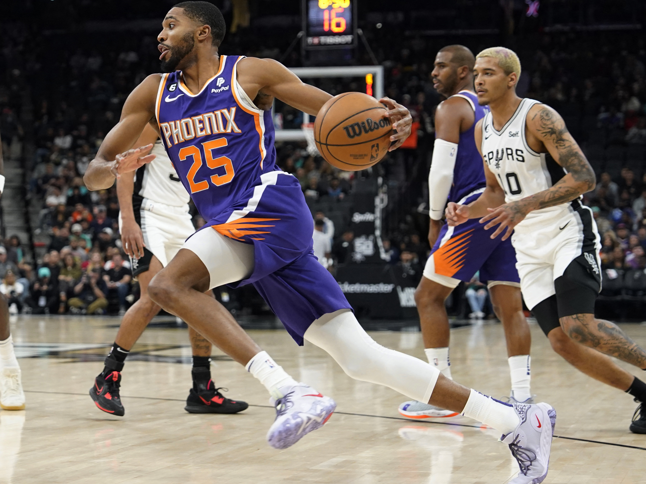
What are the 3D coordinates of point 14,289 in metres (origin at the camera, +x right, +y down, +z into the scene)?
(-5.50, 0.84, 14.76)

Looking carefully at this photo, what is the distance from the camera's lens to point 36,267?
672 inches

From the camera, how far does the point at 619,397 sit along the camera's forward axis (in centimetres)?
532

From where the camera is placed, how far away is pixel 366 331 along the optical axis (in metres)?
11.1

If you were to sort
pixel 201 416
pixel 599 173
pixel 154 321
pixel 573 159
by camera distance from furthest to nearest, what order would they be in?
pixel 599 173, pixel 154 321, pixel 201 416, pixel 573 159

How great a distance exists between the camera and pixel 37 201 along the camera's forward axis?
19.3 m

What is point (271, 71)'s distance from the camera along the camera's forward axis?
3.42 metres

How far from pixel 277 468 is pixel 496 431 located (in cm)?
137

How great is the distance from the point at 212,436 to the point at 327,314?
4.36 feet

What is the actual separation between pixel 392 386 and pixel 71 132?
18.5 m

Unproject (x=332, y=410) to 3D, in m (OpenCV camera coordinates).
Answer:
(0.03, 0.59, 2.89)

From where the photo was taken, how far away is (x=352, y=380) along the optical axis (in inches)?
242

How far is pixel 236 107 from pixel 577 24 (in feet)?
67.0

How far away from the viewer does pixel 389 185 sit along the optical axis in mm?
15401

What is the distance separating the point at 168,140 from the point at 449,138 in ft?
6.77

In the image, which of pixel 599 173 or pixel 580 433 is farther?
pixel 599 173

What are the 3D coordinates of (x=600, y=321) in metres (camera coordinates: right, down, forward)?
(1.40, 0.40, 4.15)

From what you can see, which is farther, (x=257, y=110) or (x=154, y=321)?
(x=154, y=321)

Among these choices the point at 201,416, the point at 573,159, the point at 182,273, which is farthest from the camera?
the point at 201,416

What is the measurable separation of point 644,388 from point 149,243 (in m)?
2.98

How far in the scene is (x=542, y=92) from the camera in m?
19.8

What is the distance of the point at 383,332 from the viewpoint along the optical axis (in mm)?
10681

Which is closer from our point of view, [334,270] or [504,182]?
[504,182]
